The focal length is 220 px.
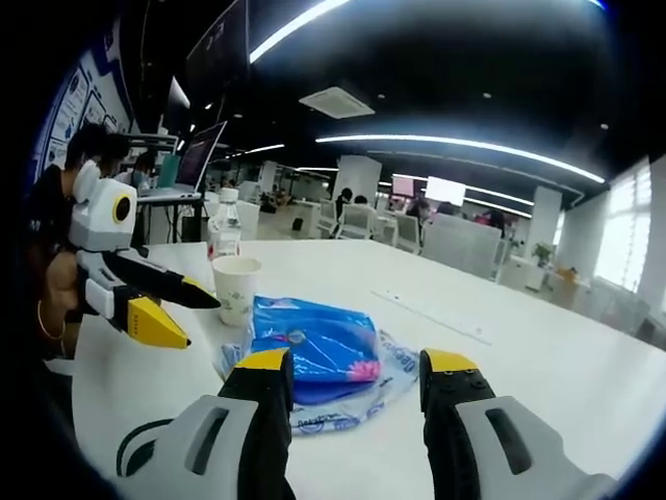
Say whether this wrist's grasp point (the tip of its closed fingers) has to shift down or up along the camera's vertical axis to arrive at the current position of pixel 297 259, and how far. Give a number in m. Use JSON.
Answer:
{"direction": "up", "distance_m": 0.039}

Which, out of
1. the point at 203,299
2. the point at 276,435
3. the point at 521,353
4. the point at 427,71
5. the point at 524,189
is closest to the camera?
the point at 276,435

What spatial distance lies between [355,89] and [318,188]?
8.290 feet

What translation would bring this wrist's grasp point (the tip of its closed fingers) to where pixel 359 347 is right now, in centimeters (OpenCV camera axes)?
(-0.6, 4.0, 8.6)

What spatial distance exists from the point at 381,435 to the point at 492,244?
125.9 cm

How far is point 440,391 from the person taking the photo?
0.069 meters

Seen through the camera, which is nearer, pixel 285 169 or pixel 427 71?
pixel 427 71

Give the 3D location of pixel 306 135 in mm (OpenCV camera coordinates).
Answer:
(-1105, -2742, 4519)

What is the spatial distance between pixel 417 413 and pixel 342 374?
9.2cm

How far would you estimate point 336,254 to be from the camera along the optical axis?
2.504ft

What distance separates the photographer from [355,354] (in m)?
0.208

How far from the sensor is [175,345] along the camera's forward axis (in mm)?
96

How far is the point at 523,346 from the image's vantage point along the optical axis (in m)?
0.324

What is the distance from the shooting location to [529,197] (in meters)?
3.933

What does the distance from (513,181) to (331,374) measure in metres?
5.707

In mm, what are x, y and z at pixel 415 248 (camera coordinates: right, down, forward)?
(707, -67, 2474)

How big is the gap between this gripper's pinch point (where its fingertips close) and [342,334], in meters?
0.095

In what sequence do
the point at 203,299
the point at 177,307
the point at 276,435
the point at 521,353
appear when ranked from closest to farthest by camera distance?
the point at 276,435, the point at 203,299, the point at 177,307, the point at 521,353

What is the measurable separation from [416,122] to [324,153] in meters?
2.274

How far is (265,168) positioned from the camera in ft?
14.655

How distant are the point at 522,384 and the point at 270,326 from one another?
1.167ft

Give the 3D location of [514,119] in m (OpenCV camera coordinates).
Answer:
(2.350, -1.978, 2.133)

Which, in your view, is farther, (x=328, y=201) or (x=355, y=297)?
(x=328, y=201)

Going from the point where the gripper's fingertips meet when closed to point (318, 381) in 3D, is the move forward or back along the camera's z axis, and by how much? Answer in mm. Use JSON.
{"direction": "forward", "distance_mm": 52}

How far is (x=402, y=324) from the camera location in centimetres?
37.0

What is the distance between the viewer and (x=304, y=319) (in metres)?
0.213

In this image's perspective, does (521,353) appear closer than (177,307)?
No
